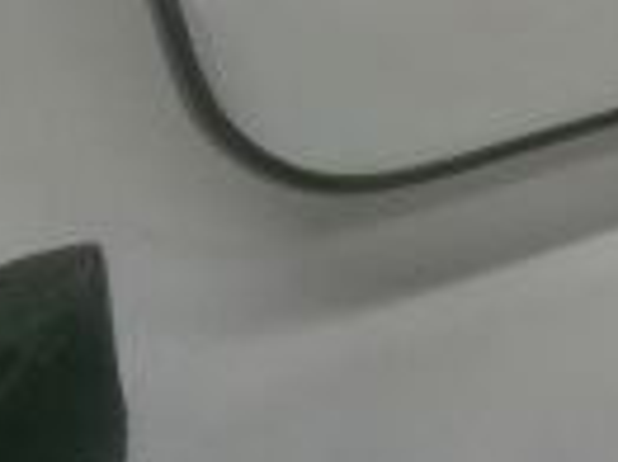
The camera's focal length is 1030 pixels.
<question>What's the camera depth reading for the surface at (540, 115) in cm?</question>
<answer>19.0</answer>
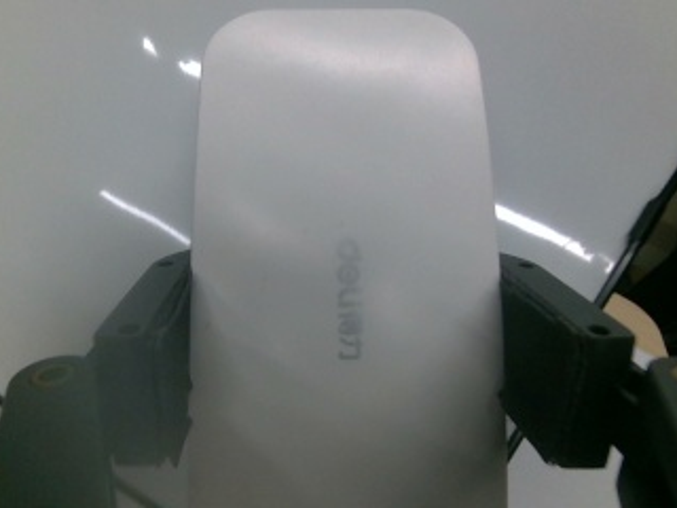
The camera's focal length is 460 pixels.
<question>What's the camera depth reading for the eraser @ (341, 263) in cm?</question>
<answer>8.7</answer>
